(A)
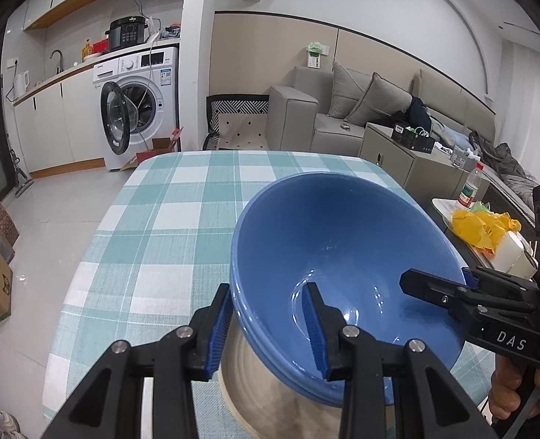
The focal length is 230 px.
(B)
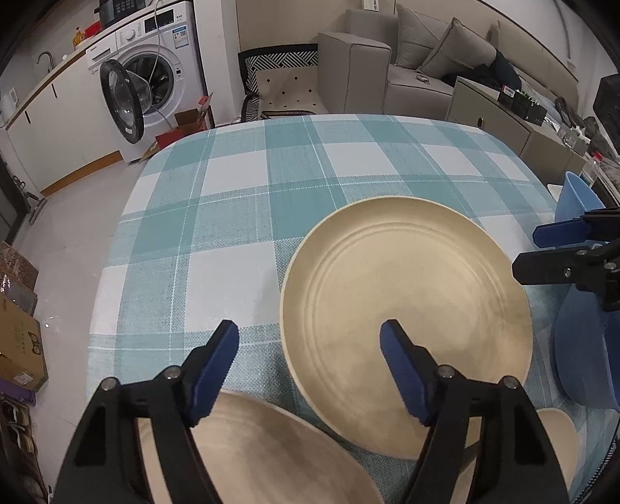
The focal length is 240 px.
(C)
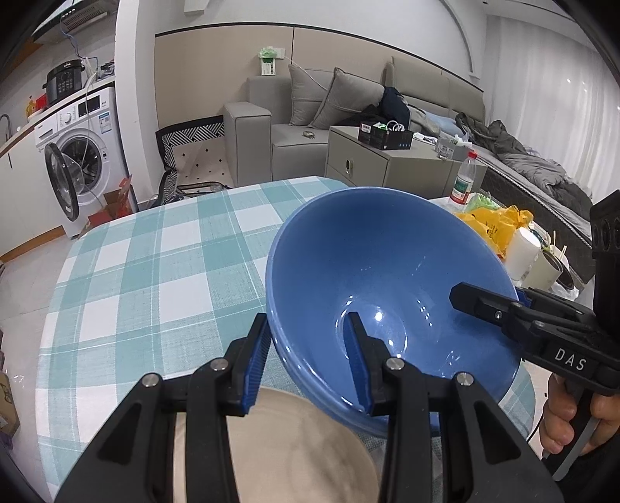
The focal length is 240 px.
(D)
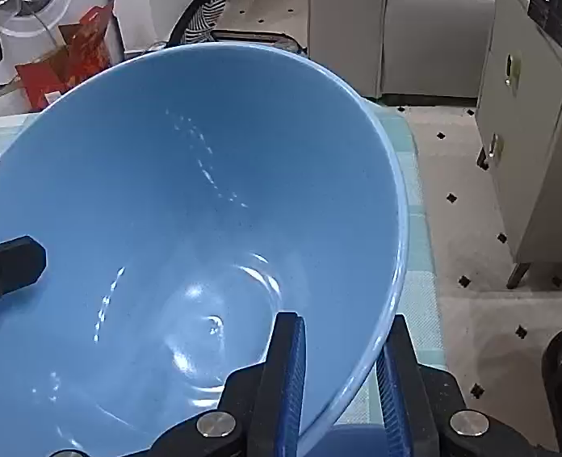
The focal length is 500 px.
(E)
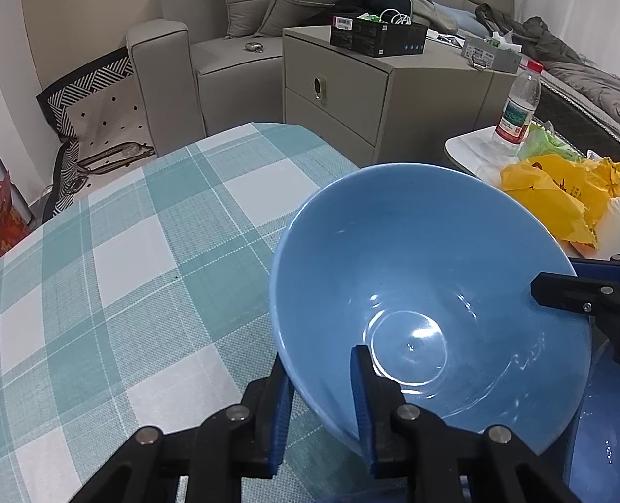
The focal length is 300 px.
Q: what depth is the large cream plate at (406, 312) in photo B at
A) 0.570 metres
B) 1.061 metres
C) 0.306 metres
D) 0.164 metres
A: D) 0.164 metres
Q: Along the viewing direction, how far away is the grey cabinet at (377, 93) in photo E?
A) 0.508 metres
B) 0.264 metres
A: A) 0.508 metres
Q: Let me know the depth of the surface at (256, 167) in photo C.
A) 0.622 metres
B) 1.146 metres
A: B) 1.146 metres
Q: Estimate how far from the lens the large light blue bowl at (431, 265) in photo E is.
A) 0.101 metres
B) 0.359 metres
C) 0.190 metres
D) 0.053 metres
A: C) 0.190 metres
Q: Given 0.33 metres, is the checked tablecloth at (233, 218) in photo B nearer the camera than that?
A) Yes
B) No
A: A) Yes
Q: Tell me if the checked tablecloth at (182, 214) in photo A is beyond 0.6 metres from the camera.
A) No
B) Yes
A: A) No
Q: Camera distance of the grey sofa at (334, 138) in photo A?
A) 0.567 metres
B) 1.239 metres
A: B) 1.239 metres
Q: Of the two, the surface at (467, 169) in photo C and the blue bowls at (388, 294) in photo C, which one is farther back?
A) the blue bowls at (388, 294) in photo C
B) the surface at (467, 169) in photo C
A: B) the surface at (467, 169) in photo C
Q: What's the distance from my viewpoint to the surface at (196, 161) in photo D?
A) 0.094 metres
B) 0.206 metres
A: B) 0.206 metres
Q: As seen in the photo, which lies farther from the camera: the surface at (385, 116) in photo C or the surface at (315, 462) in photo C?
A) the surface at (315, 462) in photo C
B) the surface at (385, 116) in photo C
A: B) the surface at (385, 116) in photo C
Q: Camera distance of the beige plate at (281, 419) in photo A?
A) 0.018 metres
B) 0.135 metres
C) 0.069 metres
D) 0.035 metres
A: B) 0.135 metres
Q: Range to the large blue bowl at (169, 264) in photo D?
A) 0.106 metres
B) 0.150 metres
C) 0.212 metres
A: C) 0.212 metres
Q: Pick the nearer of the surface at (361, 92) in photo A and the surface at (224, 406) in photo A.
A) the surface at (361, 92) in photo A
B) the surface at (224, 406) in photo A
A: B) the surface at (224, 406) in photo A
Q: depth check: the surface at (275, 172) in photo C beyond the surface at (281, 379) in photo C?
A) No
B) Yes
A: B) Yes
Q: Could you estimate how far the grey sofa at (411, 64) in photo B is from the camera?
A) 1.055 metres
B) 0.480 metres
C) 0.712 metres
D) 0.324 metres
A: A) 1.055 metres
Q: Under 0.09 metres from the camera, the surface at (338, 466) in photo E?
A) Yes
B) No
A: B) No
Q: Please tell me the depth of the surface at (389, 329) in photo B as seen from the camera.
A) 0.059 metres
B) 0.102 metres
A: B) 0.102 metres
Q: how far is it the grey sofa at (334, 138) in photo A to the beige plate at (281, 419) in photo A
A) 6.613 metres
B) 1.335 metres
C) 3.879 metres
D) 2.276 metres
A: B) 1.335 metres
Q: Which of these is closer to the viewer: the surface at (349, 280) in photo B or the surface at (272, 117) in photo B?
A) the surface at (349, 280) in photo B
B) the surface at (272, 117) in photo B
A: A) the surface at (349, 280) in photo B
